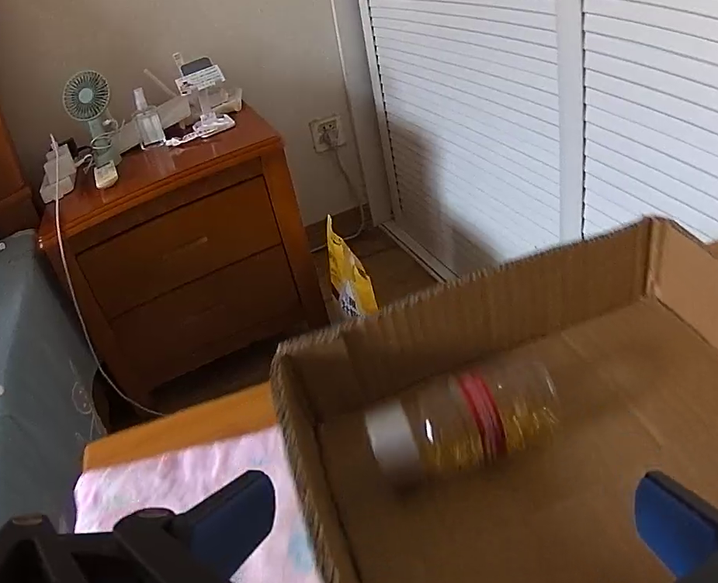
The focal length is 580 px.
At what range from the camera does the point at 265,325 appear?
1171 mm

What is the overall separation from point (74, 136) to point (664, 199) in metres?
1.158

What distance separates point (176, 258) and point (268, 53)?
0.576 meters

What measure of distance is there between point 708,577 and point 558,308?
0.286 m

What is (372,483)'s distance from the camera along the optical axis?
28.6 centimetres

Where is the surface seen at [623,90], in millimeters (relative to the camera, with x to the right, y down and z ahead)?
(300, -244, 601)

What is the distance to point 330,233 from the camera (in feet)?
3.491

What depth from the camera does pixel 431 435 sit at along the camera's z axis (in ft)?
0.851

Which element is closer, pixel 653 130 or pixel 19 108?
pixel 653 130

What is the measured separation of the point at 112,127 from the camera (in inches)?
42.51

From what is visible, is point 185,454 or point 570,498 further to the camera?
point 185,454

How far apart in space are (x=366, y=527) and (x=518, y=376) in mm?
105

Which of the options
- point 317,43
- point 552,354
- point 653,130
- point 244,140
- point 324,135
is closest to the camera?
point 552,354

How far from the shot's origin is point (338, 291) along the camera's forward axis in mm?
1064

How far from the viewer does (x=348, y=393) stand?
0.322 meters

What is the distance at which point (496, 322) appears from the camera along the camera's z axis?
33.1 cm

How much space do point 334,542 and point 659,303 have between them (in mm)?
261

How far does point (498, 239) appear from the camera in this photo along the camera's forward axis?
1.100 m

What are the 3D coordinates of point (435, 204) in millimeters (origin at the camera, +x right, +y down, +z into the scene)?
(172, -202, 1318)

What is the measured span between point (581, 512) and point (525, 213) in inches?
30.88

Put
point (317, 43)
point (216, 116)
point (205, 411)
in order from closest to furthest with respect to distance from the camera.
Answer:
point (205, 411), point (216, 116), point (317, 43)

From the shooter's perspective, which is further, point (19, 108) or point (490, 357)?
point (19, 108)

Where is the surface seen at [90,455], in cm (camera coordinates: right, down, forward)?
(-19.4, 10.9, 36.7)
